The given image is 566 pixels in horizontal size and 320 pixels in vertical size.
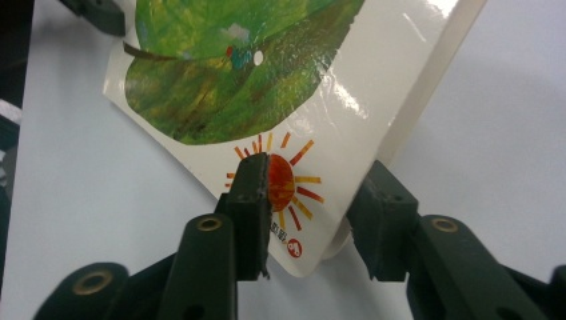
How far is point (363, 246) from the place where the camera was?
3.15 inches

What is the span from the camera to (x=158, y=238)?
14.6 centimetres

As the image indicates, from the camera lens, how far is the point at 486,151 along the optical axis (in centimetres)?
13.3

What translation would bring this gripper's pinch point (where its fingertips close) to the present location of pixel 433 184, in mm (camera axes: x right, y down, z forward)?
(59, 5, 18)

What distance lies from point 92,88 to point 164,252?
15.0 cm

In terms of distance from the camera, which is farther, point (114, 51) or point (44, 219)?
point (114, 51)

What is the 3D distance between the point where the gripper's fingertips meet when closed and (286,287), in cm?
4.9

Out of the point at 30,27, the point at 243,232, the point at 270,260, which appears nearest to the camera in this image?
the point at 243,232

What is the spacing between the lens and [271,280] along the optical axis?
0.125 meters

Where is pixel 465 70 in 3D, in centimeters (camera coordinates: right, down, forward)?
(9.9, -4.8, 15.5)

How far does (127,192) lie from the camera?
0.163 meters

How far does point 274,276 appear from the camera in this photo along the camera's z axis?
0.413 ft

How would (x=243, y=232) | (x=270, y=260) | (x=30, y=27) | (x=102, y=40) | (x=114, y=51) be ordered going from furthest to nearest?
(x=30, y=27) > (x=102, y=40) > (x=114, y=51) > (x=270, y=260) > (x=243, y=232)

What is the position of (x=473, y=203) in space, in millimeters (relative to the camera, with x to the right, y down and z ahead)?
(82, 19, 123)

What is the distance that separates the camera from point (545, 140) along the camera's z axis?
129 mm

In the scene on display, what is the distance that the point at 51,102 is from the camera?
8.58 inches

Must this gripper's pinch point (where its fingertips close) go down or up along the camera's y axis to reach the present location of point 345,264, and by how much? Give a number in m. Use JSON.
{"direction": "down", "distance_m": 0.038}

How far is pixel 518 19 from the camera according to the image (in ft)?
0.538

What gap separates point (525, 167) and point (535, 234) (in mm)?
29

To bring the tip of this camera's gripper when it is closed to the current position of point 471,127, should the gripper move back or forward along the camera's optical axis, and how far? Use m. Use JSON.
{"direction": "forward", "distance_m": 0.027}

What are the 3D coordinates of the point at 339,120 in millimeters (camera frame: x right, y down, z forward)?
(17, -12, 88)

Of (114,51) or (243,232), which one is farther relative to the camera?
(114,51)

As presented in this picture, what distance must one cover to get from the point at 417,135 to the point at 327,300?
8.8 cm

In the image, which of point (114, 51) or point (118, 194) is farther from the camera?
point (114, 51)

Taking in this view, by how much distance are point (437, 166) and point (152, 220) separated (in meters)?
0.143

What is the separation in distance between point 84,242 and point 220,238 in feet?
0.429

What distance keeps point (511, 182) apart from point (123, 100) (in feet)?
0.733
